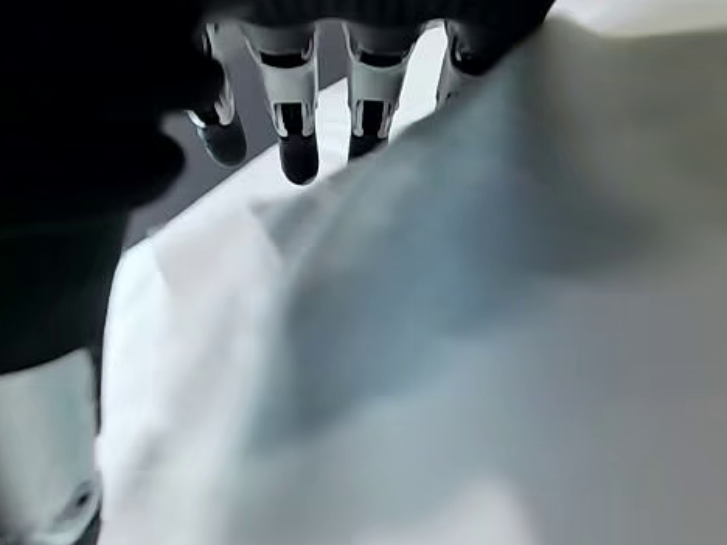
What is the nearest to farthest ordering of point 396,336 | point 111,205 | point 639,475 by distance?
1. point 111,205
2. point 639,475
3. point 396,336

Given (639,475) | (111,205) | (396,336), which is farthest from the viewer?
(396,336)

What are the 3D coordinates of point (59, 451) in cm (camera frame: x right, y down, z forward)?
(-4.5, 2.7, 6.6)

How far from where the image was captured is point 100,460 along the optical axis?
4.93 inches

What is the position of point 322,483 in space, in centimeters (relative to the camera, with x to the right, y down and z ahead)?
(-0.8, 4.2, 9.2)

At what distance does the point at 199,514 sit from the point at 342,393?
41 mm

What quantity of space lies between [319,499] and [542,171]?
89mm

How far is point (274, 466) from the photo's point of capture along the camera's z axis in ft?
0.324

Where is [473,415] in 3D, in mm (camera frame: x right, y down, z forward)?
(21, 27, 90)

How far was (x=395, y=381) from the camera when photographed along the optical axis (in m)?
0.099

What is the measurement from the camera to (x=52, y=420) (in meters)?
0.063

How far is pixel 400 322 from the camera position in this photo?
106mm

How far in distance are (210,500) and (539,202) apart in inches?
3.98

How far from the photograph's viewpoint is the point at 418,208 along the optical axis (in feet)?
0.387

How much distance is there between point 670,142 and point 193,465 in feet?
0.442

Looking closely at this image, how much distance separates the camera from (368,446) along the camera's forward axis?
93 millimetres

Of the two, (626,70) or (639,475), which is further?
(626,70)

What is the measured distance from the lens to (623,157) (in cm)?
11.3

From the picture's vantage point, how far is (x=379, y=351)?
0.104 meters

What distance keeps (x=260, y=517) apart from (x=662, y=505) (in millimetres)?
71

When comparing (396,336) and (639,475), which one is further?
(396,336)

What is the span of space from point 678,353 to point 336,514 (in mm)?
68

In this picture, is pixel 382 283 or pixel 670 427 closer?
pixel 670 427
